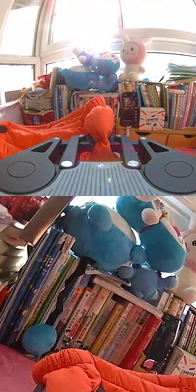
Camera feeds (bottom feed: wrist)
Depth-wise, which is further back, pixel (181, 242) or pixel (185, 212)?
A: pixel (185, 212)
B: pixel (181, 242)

A

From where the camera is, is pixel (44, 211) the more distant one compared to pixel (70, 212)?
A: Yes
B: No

B

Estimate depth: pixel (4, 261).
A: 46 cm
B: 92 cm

A

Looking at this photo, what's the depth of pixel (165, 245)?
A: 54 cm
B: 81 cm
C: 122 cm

A

